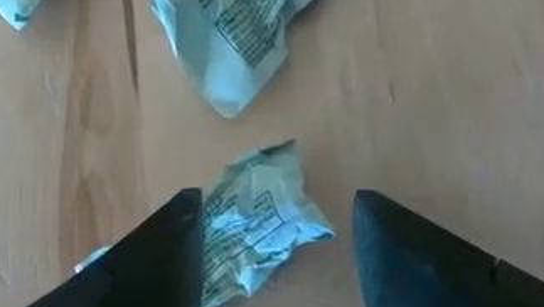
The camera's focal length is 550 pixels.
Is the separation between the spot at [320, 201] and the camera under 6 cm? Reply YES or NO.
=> NO
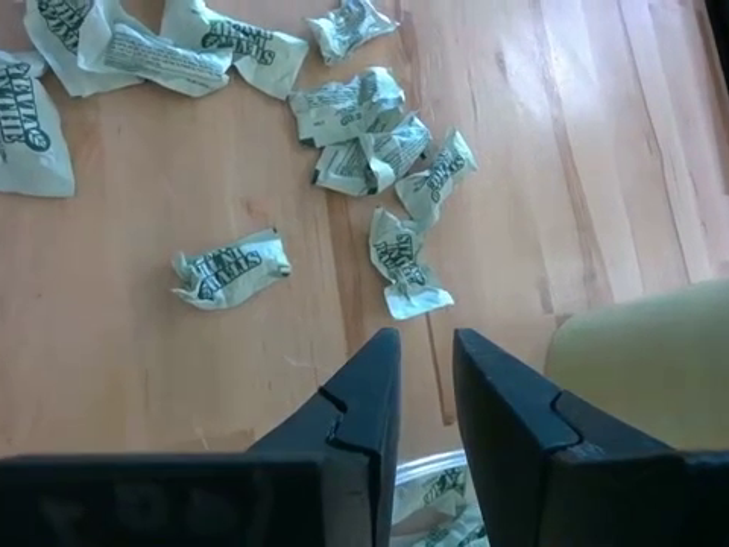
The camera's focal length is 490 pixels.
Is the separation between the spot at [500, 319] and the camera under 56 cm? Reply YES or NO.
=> YES
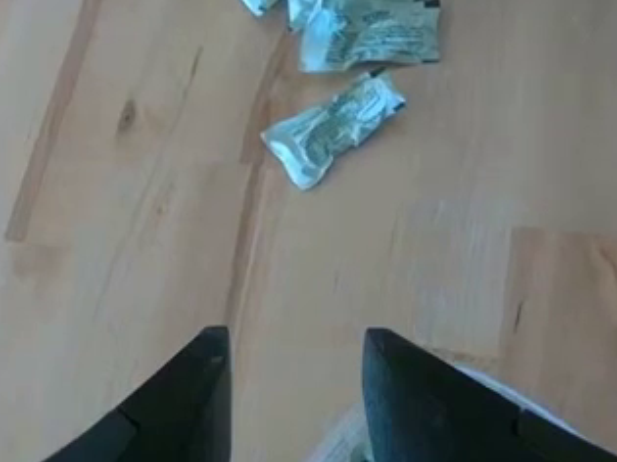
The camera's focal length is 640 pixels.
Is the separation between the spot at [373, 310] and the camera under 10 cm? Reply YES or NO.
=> NO
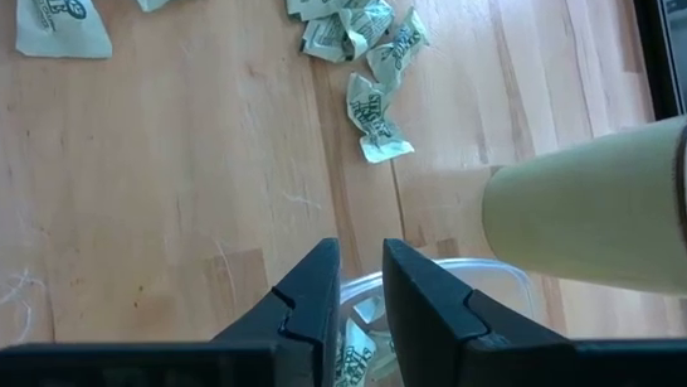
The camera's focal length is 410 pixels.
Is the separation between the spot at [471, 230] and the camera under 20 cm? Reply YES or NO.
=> NO
